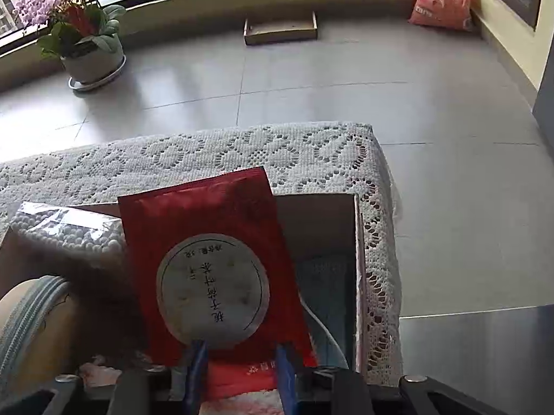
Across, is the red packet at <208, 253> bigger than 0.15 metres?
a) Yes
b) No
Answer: b
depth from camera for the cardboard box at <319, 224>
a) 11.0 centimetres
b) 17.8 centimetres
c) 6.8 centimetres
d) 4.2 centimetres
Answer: b
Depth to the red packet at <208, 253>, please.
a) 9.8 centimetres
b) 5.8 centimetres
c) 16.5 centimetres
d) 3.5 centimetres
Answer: c
